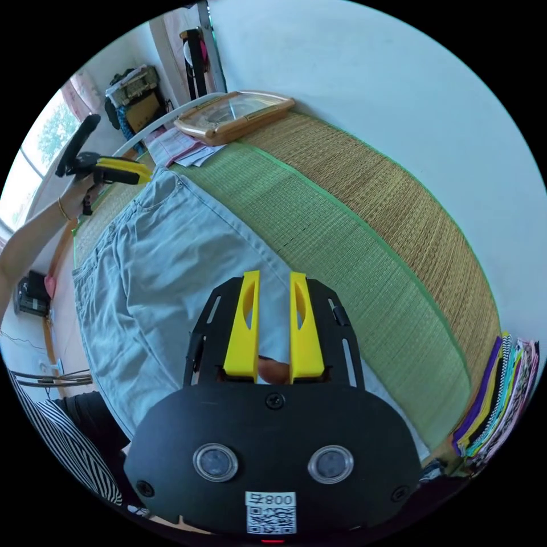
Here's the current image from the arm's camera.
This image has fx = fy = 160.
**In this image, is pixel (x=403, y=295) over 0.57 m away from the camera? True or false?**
false

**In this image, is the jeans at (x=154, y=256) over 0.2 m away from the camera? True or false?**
true

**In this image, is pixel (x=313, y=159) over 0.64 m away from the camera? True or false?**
false

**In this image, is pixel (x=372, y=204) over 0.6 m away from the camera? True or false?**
false

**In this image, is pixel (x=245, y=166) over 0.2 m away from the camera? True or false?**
true

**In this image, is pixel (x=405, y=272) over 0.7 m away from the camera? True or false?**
false

